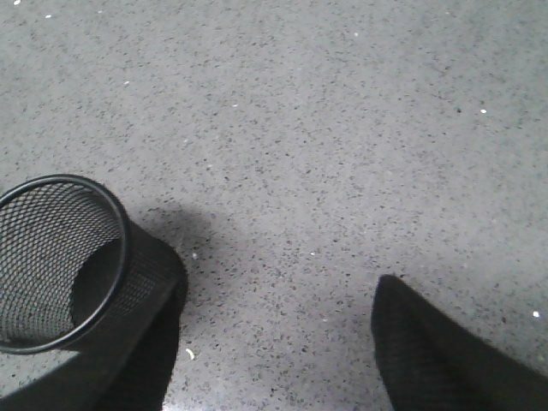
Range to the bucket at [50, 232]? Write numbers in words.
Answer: Twenty-six centimetres.
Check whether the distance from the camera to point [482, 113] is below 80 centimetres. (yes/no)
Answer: Yes.
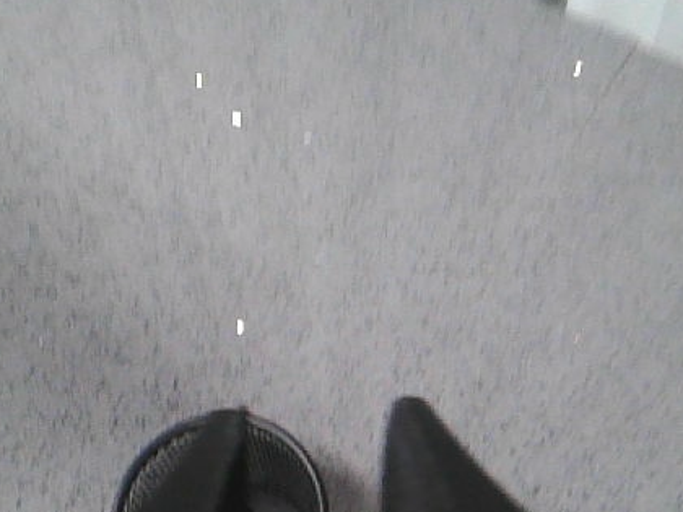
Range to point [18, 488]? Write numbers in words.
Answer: Forty-two centimetres.
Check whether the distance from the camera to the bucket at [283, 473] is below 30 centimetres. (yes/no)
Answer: No.
